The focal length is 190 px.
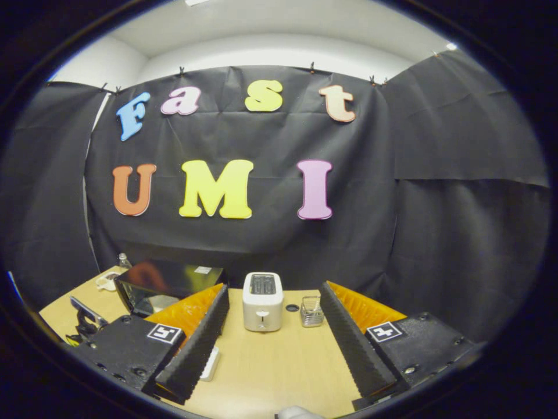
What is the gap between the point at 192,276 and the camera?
49.9cm

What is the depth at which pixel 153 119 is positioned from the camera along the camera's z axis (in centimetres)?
75.7

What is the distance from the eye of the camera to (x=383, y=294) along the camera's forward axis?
777 millimetres

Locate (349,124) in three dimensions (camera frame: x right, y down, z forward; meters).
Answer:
(0.370, -0.496, 0.833)

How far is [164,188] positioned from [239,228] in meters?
0.44

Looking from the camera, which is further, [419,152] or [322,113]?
[322,113]

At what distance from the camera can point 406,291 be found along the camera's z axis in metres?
0.64

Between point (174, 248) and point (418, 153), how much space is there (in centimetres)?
127.8

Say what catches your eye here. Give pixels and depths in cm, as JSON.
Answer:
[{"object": "oven", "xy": [166, 286], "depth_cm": 40.8}]

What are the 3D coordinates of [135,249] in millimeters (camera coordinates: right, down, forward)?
(-741, 235, 737)

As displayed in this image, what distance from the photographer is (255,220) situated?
803 mm

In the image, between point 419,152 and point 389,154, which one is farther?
point 389,154

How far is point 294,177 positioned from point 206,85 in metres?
0.79

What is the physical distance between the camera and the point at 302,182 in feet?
2.67

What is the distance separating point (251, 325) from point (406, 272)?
0.72m

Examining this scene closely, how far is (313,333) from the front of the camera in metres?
0.45

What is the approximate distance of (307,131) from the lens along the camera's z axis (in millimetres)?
816
